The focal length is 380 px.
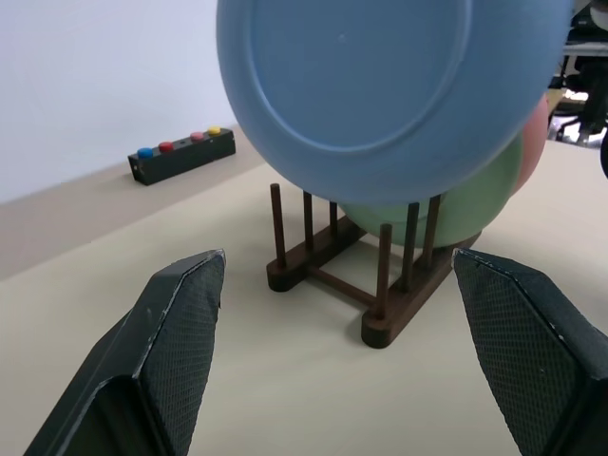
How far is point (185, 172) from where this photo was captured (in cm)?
59.4

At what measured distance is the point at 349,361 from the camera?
0.864 feet

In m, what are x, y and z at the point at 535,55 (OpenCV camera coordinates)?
(0.100, -0.076, 0.159)

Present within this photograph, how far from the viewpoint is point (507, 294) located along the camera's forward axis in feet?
0.251

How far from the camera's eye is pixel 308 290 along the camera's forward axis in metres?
0.333

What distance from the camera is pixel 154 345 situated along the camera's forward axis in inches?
2.42

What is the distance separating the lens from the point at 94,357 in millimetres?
61

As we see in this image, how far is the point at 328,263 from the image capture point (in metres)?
0.364

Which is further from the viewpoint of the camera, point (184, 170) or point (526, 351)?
point (184, 170)

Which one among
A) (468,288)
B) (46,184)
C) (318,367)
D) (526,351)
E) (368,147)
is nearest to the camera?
(526,351)

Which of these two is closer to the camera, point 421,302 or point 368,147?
point 368,147

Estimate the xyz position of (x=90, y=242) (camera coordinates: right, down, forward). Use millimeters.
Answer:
(-239, 13, 420)

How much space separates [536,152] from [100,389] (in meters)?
0.360

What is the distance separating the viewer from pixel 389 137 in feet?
0.621

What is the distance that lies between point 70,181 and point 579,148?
81.4 cm

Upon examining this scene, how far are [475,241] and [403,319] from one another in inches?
6.25

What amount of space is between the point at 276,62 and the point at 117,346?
183 mm

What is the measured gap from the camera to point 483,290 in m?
0.087

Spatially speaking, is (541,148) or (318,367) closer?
(318,367)

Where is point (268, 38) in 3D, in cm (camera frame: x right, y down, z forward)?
(-1.9, -10.5, 20.3)

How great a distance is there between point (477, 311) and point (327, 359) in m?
0.190

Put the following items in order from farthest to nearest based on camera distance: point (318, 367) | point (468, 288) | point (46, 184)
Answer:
point (46, 184) → point (318, 367) → point (468, 288)
